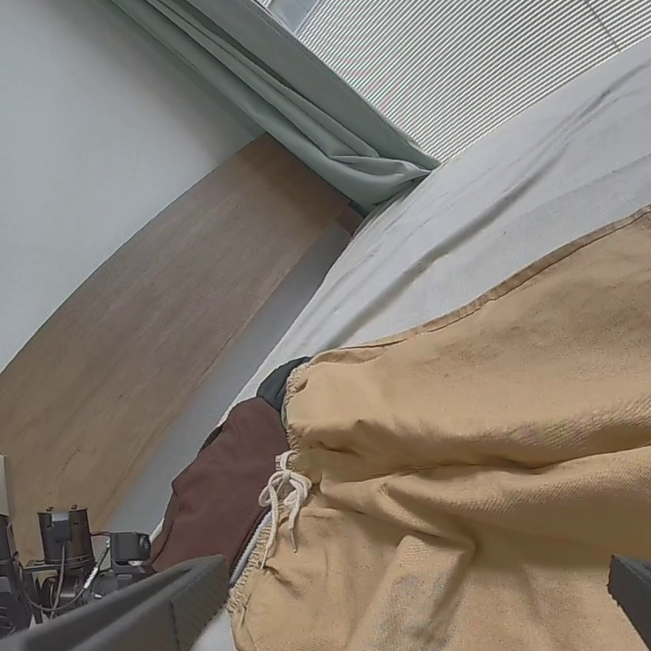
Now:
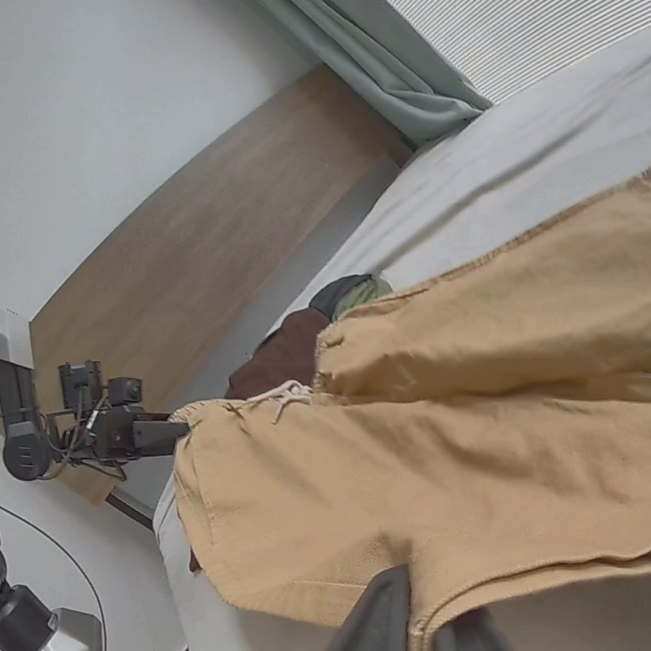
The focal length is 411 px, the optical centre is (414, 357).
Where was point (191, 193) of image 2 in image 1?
[131, 274]
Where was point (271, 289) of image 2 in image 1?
[219, 373]
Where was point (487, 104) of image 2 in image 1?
[435, 164]
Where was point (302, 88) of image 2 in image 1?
[245, 159]
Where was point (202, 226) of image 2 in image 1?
[143, 310]
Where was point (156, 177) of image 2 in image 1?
[94, 259]
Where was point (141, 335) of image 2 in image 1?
[82, 432]
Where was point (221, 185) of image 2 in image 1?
[162, 265]
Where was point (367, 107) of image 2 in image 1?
[313, 175]
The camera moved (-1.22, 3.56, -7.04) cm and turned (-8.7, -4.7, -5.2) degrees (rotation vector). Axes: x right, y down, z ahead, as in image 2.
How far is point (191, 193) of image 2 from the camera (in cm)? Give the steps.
In image 1: (131, 274)
Lens distortion: too large to triangulate
Depth ≈ 98.8 cm
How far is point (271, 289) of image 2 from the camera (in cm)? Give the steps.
In image 1: (219, 373)
Lens distortion: too large to triangulate
Depth ≈ 110.3 cm
